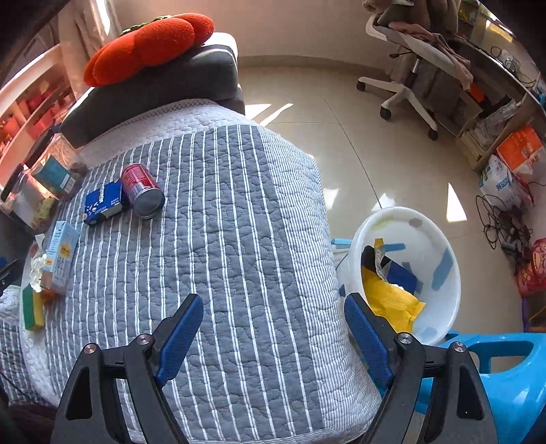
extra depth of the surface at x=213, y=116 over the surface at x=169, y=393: 18 centimeters
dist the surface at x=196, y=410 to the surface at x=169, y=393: 4 centimeters
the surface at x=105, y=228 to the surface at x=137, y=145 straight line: 18 centimeters
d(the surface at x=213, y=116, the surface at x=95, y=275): 36 centimeters
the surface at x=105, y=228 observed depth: 27 centimeters
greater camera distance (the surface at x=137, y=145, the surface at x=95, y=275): the surface at x=137, y=145
